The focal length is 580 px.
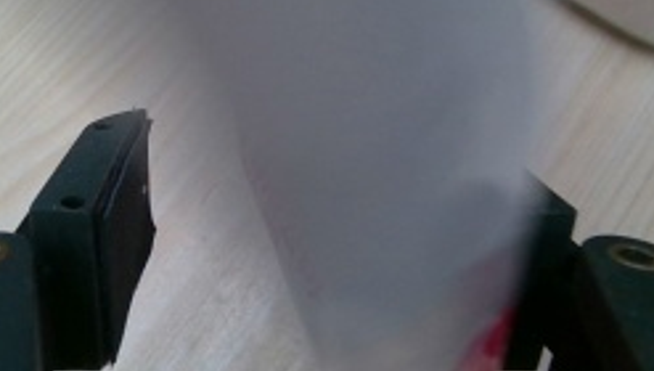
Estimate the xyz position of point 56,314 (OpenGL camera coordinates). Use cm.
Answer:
(-3.7, -1.8, -7.5)

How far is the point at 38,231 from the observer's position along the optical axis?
72mm

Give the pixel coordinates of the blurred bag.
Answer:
(366, 107)

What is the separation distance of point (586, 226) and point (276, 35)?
4.59 inches

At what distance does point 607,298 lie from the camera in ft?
0.227

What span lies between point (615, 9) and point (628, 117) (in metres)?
0.032

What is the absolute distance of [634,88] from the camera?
0.574ft

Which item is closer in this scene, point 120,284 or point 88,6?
point 120,284

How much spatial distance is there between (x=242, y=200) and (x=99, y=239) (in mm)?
105

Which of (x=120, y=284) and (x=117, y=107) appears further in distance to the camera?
(x=117, y=107)

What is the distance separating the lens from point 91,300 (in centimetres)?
7.5

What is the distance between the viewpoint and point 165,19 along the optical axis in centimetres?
22.8

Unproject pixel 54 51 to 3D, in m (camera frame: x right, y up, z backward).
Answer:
(-0.118, 0.058, -0.232)

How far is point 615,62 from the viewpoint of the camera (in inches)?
7.09

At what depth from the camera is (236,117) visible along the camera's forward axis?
7.63 inches

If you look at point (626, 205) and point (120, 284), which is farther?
point (626, 205)

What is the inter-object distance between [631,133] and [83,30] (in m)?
0.205

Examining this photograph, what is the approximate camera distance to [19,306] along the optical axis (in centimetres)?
6.1
